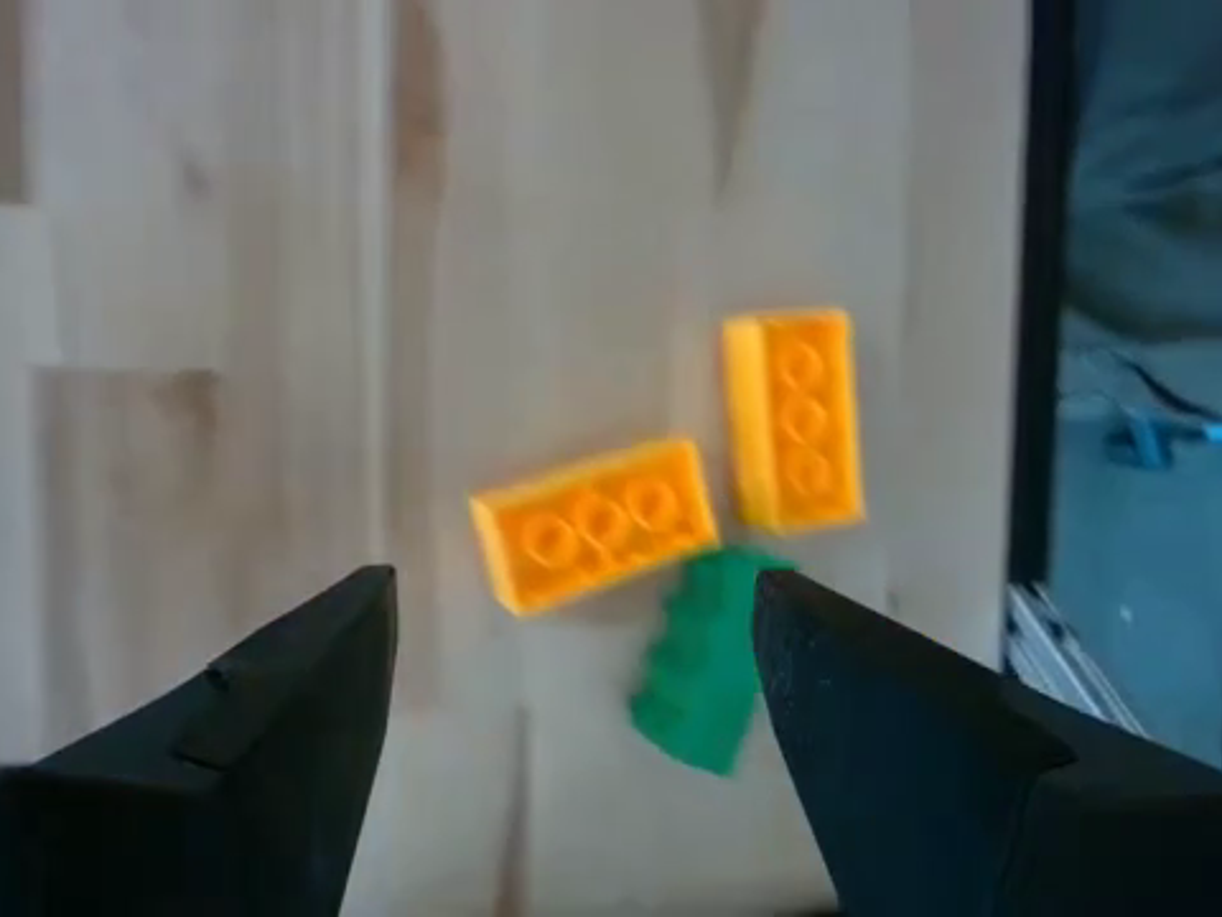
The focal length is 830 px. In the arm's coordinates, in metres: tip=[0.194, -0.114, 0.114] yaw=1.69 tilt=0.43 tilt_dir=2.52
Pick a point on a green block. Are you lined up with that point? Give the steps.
Green block: at (698, 673)
Where the gripper would land: (414, 519)
Offset right in the picture ≈ 0.079 m
Offset up in the picture ≈ -0.045 m
Picture right, in the arm's axes = (cos(yaw), sin(yaw)) = (cos(1.69), sin(1.69)) = (-0.119, 0.993)
Picture up, in the arm's axes = (-sin(yaw), cos(yaw)) = (-0.993, -0.119)
Move = offset right * picture right + offset up * picture up = 0.079 * (-0.119, 0.993) + (-0.045) * (-0.993, -0.119) = (0.035, 0.084) m
Target = tip + move = (0.194, -0.114) + (0.035, 0.084) = (0.229, -0.030) m
Length of the move = sqrt(0.035^2 + 0.084^2) = 0.091 m
Lined up (within 0.02 m)? 0.091 >= 0.02, so no
